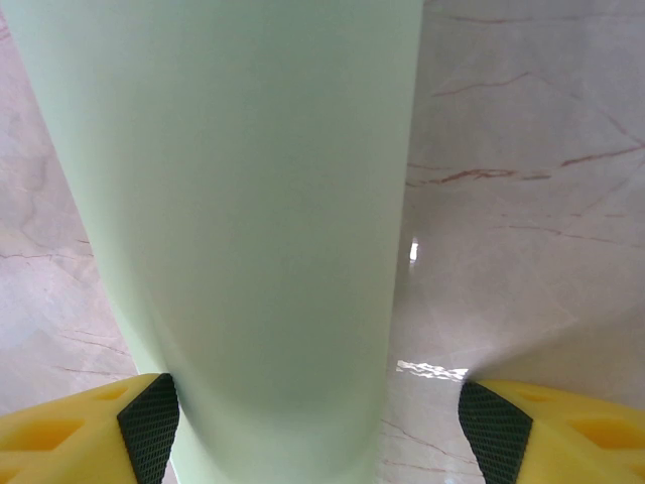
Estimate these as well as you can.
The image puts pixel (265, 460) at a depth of 12 cm.
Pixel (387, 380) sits 10 cm from the camera.
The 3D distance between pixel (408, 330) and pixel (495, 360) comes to 2 cm.
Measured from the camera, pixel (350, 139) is 7 cm away.
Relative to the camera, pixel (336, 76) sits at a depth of 6 cm.
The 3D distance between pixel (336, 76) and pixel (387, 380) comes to 7 cm.
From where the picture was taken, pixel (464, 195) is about 7 cm away.
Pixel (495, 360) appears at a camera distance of 8 cm.
